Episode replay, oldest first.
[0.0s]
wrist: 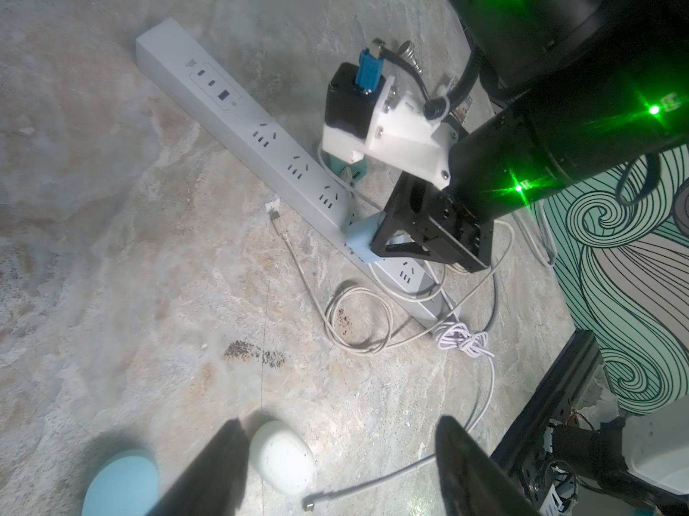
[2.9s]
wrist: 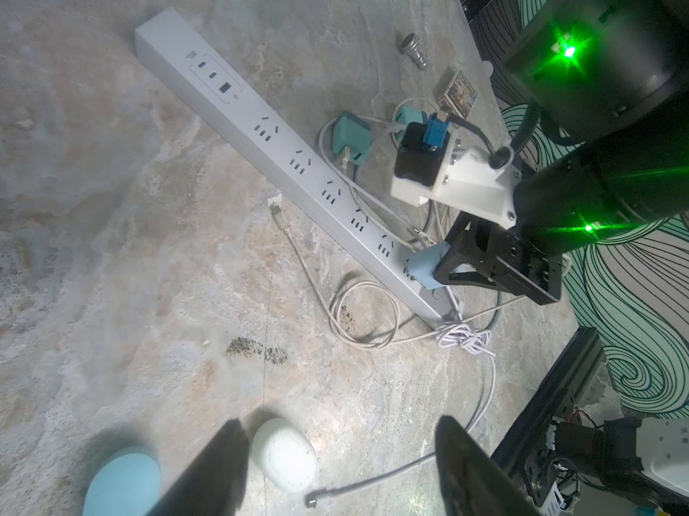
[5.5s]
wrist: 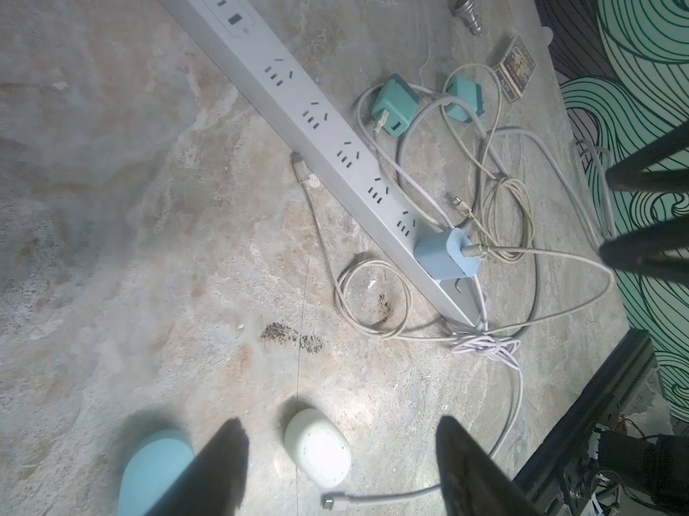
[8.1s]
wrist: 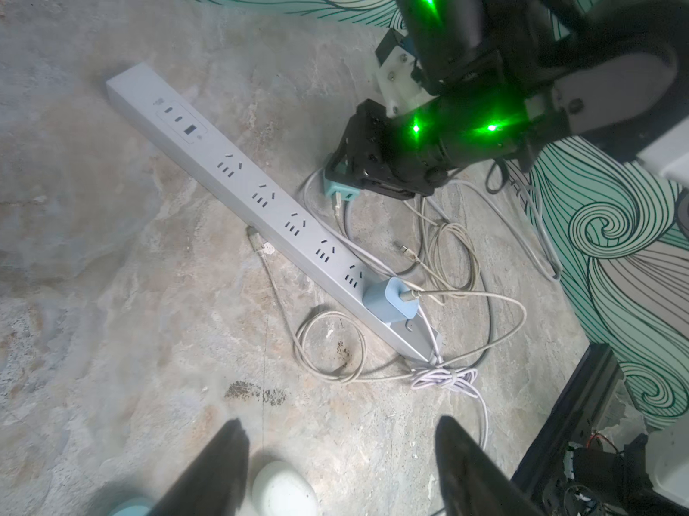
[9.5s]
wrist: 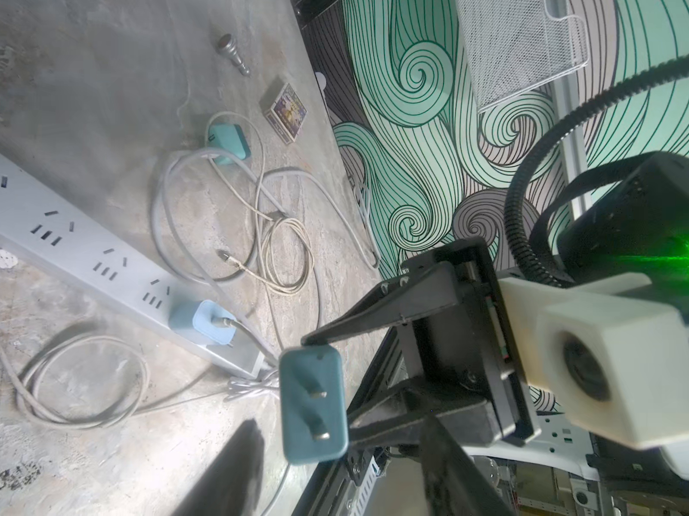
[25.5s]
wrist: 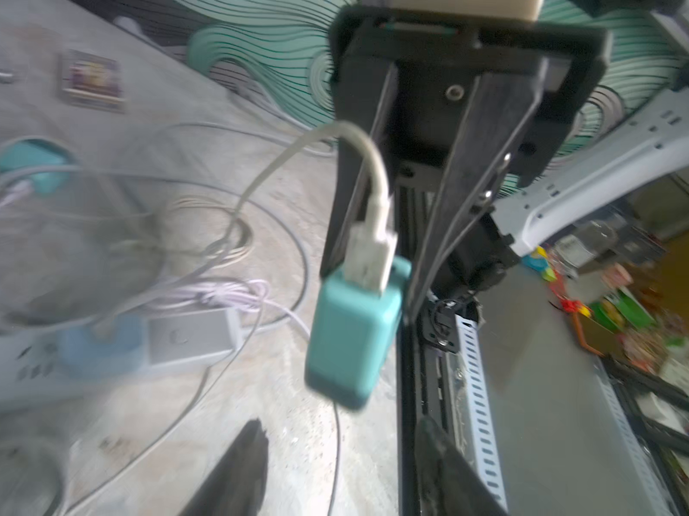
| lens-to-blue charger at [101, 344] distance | 19.3 centimetres |
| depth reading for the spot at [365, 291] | 9.8 centimetres |
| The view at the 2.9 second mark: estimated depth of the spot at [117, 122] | 24.6 centimetres |
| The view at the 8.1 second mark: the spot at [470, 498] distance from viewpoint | 7.1 centimetres |
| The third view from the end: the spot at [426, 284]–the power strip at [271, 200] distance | 24.4 centimetres |
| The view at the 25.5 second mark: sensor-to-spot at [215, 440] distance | 25.0 centimetres |
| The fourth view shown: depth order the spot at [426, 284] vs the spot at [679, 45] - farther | the spot at [426, 284] |
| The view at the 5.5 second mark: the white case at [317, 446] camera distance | 22.7 centimetres |
